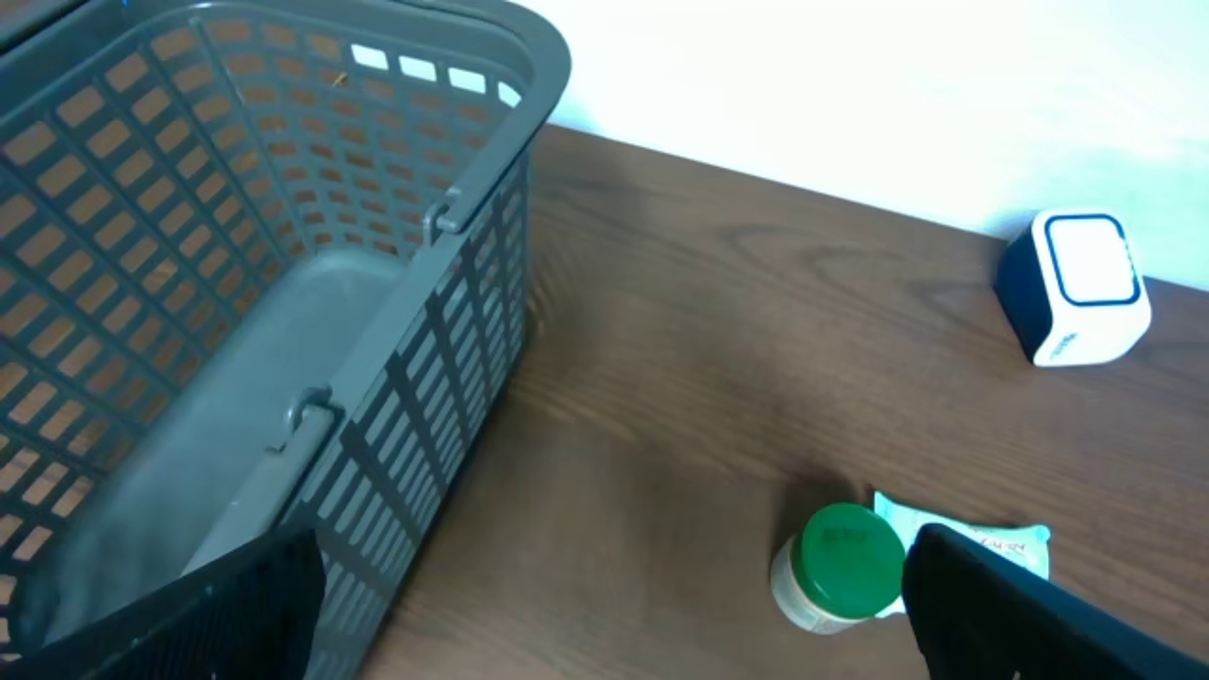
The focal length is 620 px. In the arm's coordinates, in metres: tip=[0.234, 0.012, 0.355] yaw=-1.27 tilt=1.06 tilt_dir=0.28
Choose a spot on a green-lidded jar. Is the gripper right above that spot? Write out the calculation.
Green-lidded jar: at (837, 565)
Where the gripper would land: below the picture
Gap right in the picture ≈ 0.152 m
Gap up in the picture ≈ 0.072 m
Picture right, in the arm's axes = (cos(yaw), sin(yaw)) = (cos(-1.27), sin(-1.27)) = (0.296, -0.955)
Picture up, in the arm's axes = (-sin(yaw), cos(yaw)) = (0.955, 0.296)
Move = gap right * picture right + gap up * picture up = 0.152 * (0.296, -0.955) + 0.072 * (0.955, 0.296) = (0.114, -0.124) m
Target = tip + move = (0.234, 0.012) + (0.114, -0.124) = (0.348, -0.112) m
Distance to move = sqrt(0.114^2 + (-0.124)^2) = 0.168 m
Lined up (within 0.02 m)? 0.168 >= 0.02, so no
